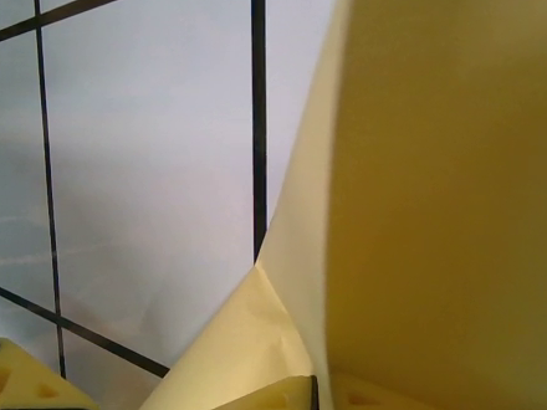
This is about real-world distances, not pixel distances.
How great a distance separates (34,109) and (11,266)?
0.220 ft

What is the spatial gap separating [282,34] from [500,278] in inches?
2.33

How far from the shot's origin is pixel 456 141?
71 mm

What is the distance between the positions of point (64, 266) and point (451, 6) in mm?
146

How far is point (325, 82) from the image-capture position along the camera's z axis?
87 millimetres

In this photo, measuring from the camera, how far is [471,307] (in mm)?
73

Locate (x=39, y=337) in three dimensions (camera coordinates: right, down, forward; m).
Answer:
(-0.088, 0.050, 0.190)

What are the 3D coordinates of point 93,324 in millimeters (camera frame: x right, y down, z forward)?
(-57, 38, 158)

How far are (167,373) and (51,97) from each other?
0.095 meters

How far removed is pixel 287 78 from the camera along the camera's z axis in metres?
0.095

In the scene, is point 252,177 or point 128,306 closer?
point 252,177

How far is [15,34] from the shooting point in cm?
17.7

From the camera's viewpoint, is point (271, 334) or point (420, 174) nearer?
point (420, 174)

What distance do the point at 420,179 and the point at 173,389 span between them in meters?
0.085

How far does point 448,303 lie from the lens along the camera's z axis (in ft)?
0.245

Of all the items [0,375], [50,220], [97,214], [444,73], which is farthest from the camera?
[50,220]

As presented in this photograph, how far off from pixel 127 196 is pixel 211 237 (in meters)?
0.036

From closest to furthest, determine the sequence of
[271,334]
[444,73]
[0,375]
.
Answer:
1. [444,73]
2. [271,334]
3. [0,375]

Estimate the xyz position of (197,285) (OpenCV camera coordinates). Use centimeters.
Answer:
(-1.8, 1.9, 12.0)

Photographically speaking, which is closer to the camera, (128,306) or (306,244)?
(306,244)

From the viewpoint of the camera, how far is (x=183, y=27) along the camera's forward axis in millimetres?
115

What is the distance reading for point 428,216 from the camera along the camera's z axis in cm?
7.5

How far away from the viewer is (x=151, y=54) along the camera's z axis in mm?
124
